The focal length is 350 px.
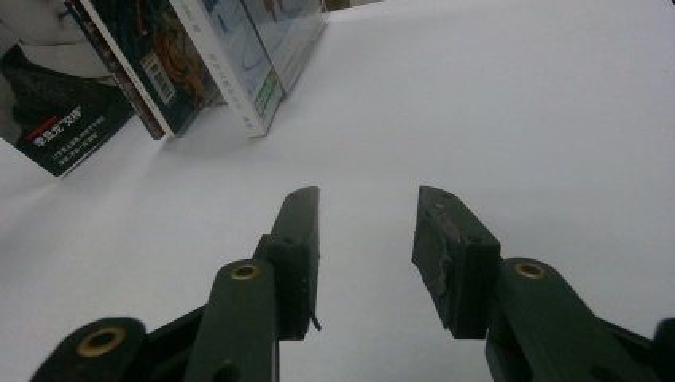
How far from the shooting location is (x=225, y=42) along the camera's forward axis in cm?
22.2

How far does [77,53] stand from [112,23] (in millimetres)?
124

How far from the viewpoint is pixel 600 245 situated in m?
0.150

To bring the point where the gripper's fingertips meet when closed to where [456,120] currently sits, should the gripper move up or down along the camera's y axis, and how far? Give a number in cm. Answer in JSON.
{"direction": "up", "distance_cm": 5.3}

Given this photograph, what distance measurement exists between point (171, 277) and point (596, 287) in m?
0.216

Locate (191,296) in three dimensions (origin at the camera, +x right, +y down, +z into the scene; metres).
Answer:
(-0.081, 0.059, 0.193)

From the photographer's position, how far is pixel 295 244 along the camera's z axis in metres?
0.074

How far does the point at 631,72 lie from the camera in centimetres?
20.9

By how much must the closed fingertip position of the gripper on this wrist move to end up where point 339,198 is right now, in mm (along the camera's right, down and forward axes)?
(-7, -3, 97)

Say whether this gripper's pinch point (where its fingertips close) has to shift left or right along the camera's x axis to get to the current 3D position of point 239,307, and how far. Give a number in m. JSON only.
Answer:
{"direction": "left", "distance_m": 0.026}

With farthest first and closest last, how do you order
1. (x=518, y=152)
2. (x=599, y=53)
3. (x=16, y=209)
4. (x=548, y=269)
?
(x=16, y=209) → (x=599, y=53) → (x=518, y=152) → (x=548, y=269)

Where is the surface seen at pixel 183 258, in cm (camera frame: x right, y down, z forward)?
(-9.5, 4.1, 21.3)

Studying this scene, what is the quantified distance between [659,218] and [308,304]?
0.544ft

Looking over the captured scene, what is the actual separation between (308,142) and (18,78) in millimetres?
259

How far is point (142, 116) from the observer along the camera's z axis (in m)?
0.281

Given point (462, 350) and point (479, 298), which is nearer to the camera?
point (479, 298)

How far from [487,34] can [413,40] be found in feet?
0.199

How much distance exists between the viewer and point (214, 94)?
33.1cm

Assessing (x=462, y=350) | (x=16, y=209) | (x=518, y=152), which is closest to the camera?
(x=462, y=350)

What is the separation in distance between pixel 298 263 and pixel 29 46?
0.363 meters

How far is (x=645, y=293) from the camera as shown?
0.441ft

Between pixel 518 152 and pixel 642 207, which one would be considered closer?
pixel 642 207

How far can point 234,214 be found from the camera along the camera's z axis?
226mm

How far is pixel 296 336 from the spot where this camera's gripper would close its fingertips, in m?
0.047

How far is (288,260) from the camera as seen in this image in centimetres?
7.4

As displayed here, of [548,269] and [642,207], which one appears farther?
[642,207]

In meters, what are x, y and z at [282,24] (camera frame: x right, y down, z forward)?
(-0.045, -0.139, 0.286)
